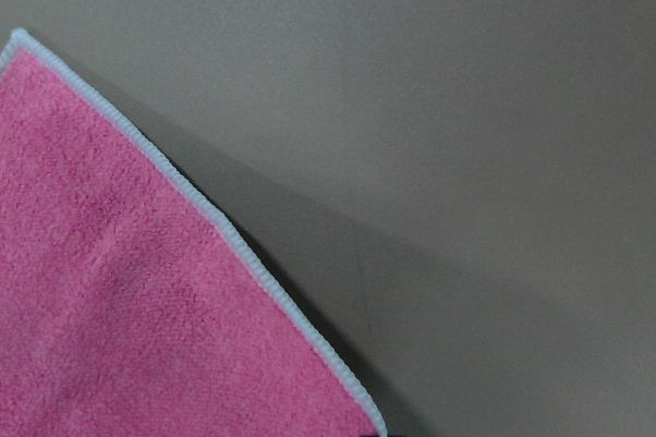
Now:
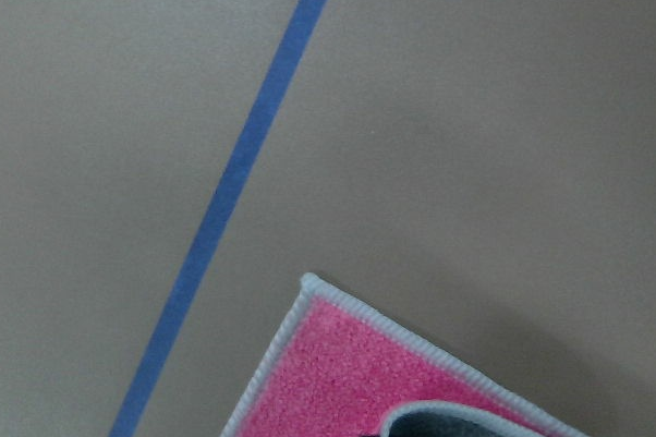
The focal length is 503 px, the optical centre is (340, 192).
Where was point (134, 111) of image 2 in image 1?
out of view
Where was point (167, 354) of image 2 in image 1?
out of view
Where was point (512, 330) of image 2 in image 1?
[166, 99]
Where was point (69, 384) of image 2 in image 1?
out of view
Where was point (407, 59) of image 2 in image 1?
out of view
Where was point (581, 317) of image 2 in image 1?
[219, 92]
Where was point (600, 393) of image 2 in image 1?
[225, 158]
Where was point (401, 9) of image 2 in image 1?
out of view
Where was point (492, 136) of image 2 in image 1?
out of view
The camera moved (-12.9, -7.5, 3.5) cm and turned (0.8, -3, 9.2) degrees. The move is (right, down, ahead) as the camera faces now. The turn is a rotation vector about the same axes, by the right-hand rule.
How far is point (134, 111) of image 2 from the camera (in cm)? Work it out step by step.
In image 1: out of view, so can't triangulate
Depth by eye ≈ 21.2 cm
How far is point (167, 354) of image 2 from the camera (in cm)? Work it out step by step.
In image 1: out of view, so can't triangulate
Depth by eye ≈ 21.2 cm
